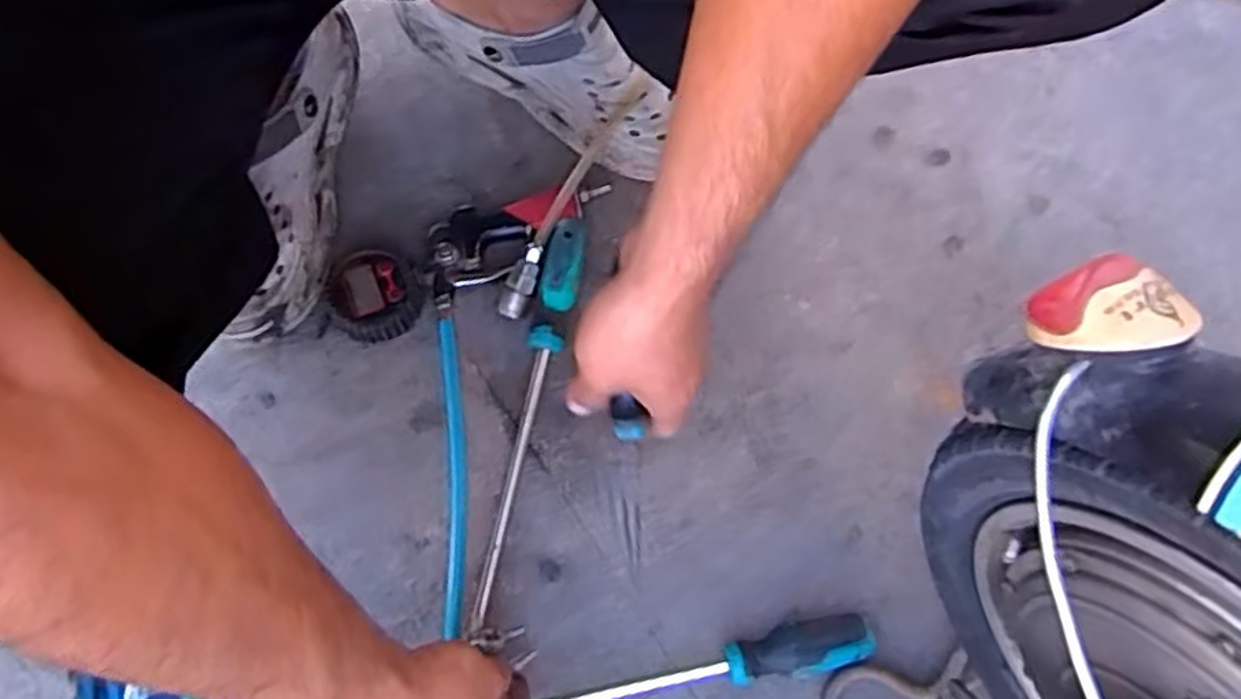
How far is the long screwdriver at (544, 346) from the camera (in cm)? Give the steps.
Opposite edges: (573, 217), (477, 633)
True size across the line of sight ≈ 31.5 cm
Size in pixels = √((573 - 477)² + (633 - 217)²) = 427 px
Focal length ≈ 860 px
Distance = focal length · true size / size in pixels = 860 · 31.5 / 427 = 63.4 cm
